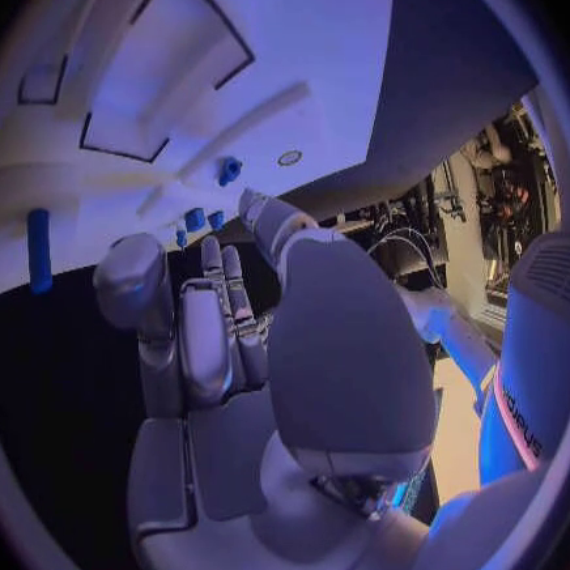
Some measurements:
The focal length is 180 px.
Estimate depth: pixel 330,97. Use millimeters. 86 millimeters
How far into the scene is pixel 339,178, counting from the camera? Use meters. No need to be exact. 0.25 meters
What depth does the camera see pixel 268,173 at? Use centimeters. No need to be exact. 17 centimeters
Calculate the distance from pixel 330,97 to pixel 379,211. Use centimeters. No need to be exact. 149 centimeters
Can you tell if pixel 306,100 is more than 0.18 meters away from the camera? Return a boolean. False
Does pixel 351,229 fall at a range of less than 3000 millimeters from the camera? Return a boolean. True
